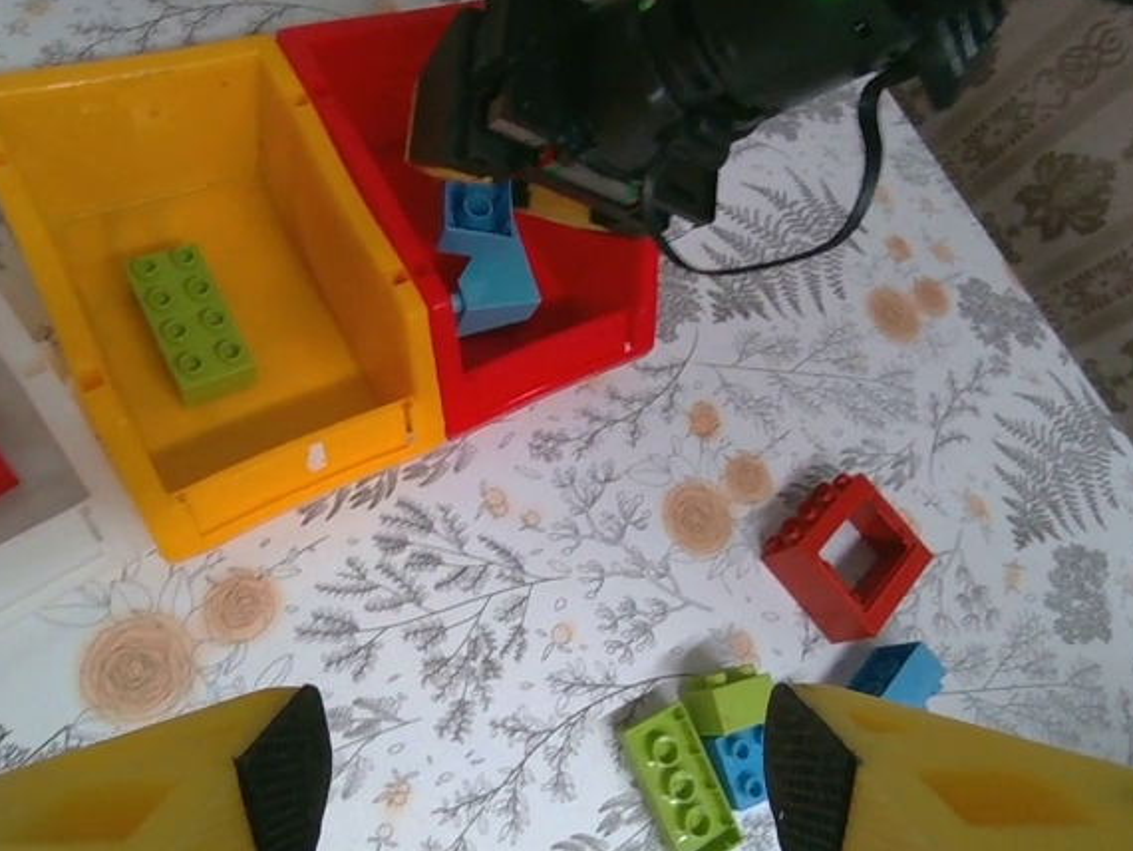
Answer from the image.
The orange-yellow bin at 116,160 vs the red lego at 849,615: smaller in real life is the red lego.
To place the orange-yellow bin at 116,160 at the red lego at 849,615, the robot would have to move it horizontally to the right in the image.
Along the image's vertical axis, the red lego at 849,615 is displaced from the orange-yellow bin at 116,160 in this direction: down.
In this photo, the way the small green brick at 726,700 must go, left or right, to reach the orange-yellow bin at 116,160 is left.
Sliding the small green brick at 726,700 over to the orange-yellow bin at 116,160 would move it in the image in this vertical direction: up.
